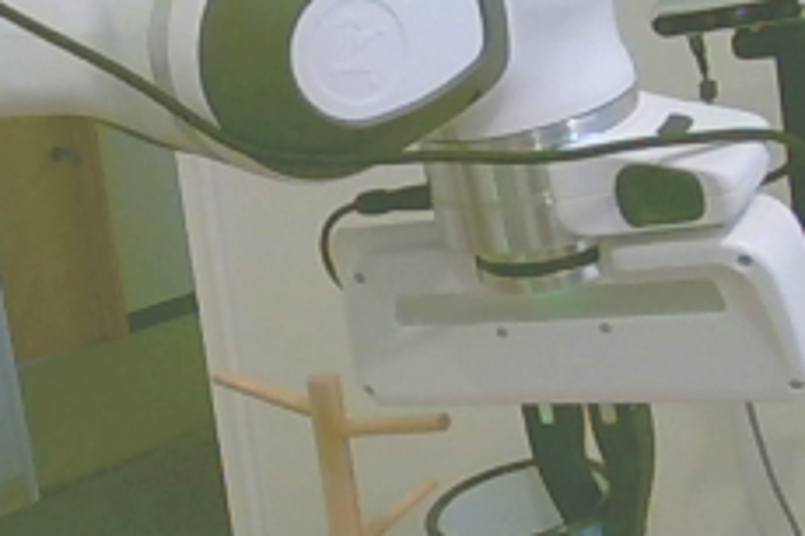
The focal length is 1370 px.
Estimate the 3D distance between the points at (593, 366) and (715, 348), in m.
0.051
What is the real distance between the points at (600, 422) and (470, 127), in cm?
14.7
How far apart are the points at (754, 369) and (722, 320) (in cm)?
2.3
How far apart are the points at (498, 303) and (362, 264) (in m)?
0.062
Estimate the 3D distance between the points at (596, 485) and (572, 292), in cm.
10.2
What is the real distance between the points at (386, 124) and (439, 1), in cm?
4.3
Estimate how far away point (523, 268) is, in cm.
54.0
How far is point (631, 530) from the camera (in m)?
0.602
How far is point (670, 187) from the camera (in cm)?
49.4
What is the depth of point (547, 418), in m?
0.594
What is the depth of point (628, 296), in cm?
54.2
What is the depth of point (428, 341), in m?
0.596
